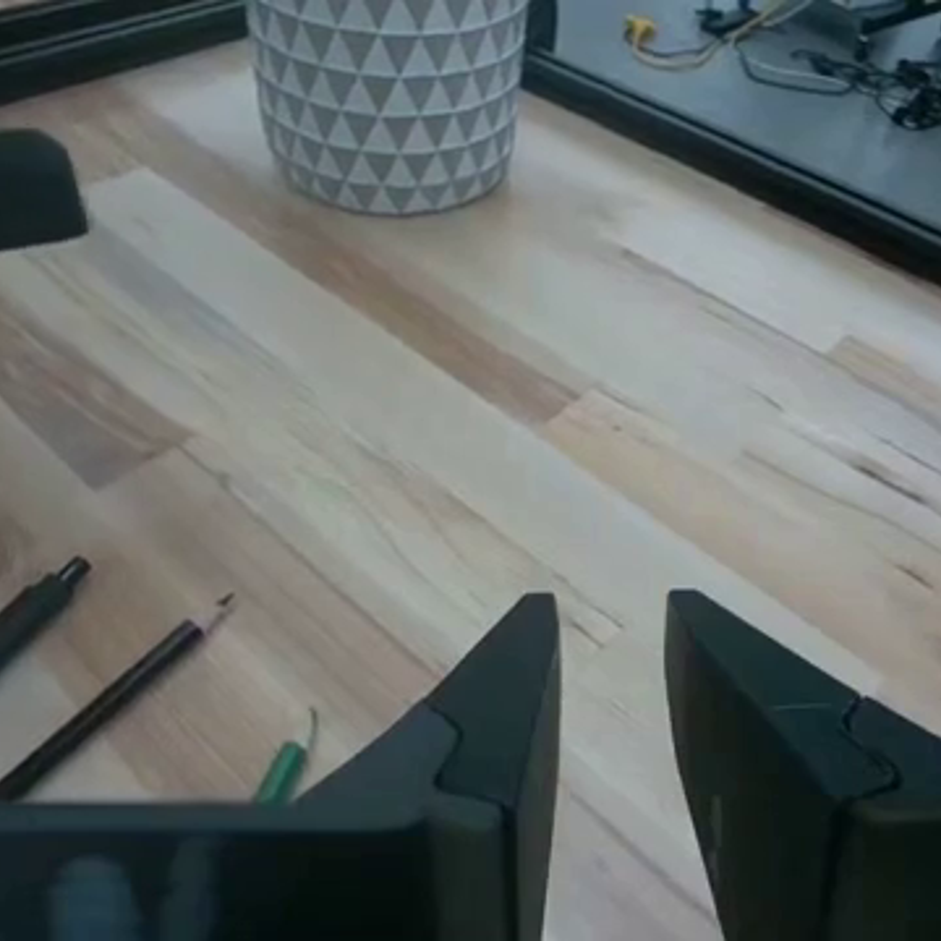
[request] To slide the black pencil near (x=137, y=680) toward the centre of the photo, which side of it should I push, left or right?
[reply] left
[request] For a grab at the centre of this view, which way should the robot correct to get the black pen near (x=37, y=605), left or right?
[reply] left
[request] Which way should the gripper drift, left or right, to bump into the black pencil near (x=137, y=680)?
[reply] left
